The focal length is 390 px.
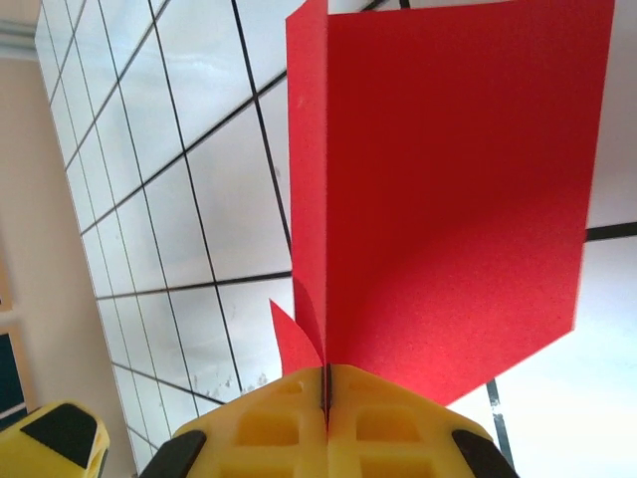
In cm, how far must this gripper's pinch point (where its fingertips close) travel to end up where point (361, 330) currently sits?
6.3

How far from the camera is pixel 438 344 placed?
0.143m

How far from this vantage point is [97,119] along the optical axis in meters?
0.435

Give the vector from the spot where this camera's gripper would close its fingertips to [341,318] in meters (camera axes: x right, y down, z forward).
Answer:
(0.007, -0.005, 0.063)

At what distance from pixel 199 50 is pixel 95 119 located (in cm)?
25.8

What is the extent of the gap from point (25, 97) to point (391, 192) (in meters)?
0.707

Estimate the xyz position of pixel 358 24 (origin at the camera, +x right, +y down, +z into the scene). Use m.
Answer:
(0.014, -0.074, 0.132)

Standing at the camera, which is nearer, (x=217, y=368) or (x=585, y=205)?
(x=585, y=205)

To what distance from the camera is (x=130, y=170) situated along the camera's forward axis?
38.4 cm

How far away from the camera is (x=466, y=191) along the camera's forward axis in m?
0.126

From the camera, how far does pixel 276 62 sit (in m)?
0.199

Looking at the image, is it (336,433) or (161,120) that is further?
(161,120)

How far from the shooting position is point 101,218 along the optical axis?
1.635ft

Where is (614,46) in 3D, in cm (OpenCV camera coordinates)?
(7.8, -5.1, 10.2)

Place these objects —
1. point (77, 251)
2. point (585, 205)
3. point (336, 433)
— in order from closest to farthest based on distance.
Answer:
point (336, 433) → point (585, 205) → point (77, 251)

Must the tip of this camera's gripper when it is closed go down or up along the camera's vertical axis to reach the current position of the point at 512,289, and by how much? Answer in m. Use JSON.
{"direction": "up", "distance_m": 0.019}

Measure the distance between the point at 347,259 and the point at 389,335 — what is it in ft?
0.109

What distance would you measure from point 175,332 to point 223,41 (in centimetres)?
26.2

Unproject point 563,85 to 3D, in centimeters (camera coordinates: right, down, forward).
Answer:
(6.9, -4.4, 10.9)

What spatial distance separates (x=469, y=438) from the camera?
0.060 meters

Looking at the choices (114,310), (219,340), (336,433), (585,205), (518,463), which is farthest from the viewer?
(114,310)

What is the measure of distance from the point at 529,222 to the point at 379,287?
0.054 meters

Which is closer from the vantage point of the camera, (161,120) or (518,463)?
(518,463)

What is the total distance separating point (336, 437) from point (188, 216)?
0.271 meters

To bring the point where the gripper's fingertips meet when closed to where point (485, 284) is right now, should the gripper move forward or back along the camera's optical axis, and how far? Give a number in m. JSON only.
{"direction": "forward", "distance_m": 0.038}

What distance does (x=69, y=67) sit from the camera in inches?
18.91

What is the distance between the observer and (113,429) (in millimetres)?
622
